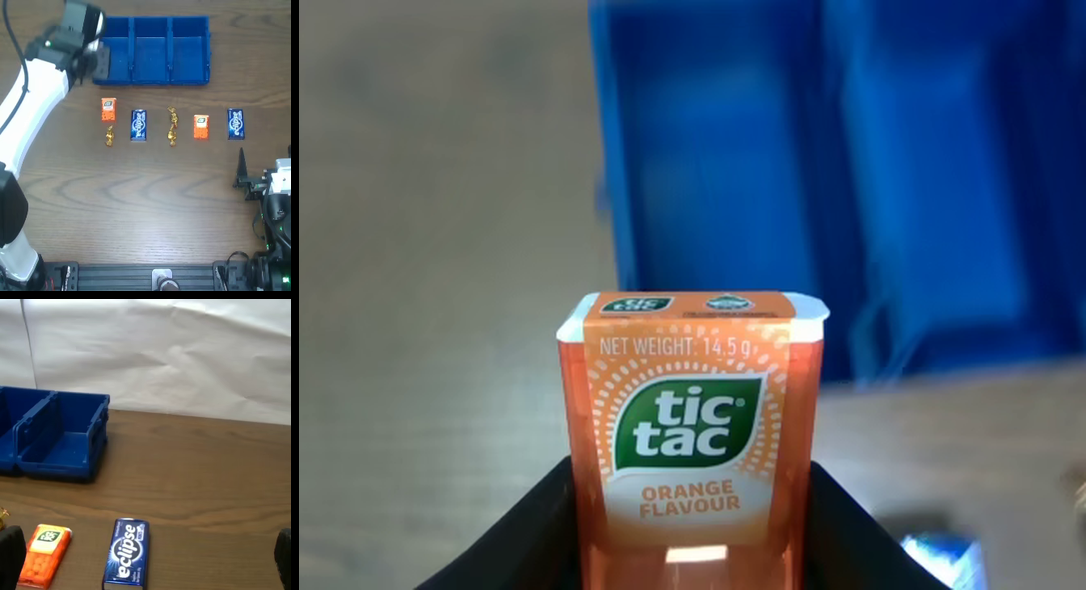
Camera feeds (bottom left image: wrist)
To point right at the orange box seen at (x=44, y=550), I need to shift 110 mm to the left and 142 mm down.
